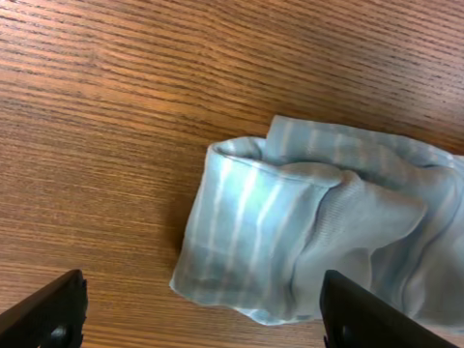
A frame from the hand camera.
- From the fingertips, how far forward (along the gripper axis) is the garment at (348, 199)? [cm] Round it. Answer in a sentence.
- The gripper's remaining advance to be level with the garment at (348, 199) is 3 cm.
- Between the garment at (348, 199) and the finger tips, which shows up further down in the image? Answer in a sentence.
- The finger tips are further down in the image.
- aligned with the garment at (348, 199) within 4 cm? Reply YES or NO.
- NO
